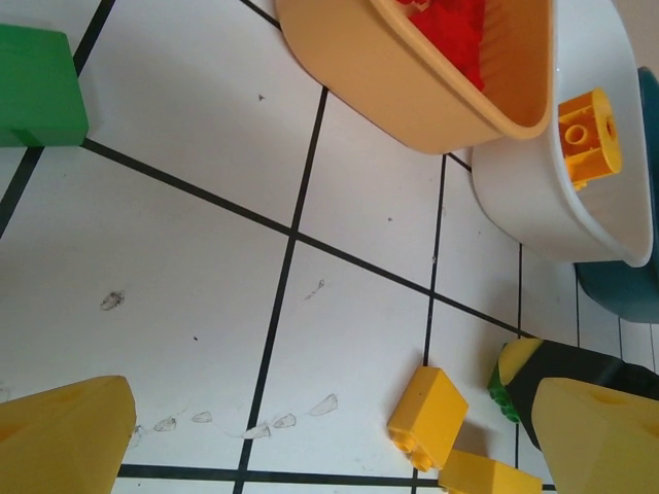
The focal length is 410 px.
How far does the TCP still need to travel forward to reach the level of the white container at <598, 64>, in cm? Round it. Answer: About 35 centimeters.
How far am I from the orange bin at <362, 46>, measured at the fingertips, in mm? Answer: The orange bin at <362, 46> is 142 millimeters away.
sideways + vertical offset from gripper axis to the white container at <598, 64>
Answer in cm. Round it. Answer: It's 25 centimeters to the right and 6 centimeters up.
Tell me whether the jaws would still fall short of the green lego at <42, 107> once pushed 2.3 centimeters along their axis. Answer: yes
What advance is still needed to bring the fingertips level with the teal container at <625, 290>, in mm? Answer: Close to 221 millimeters.
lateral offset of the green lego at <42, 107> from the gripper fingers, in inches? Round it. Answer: Around 3 inches to the left.
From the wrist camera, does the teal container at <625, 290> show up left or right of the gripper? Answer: Confirmed: right.
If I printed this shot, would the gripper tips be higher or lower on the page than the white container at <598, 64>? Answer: The gripper tips are lower in the shot.
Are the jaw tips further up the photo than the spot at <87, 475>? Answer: Yes.
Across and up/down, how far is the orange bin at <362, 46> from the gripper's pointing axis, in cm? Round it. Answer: To center the orange bin at <362, 46> on the tool axis, the gripper moves 1 centimeter to the right and 7 centimeters up.
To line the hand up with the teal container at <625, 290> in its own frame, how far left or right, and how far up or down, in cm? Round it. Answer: The in-plane displacement from the gripper axis to the teal container at <625, 290> amounts to 25 centimeters to the right and 11 centimeters down.
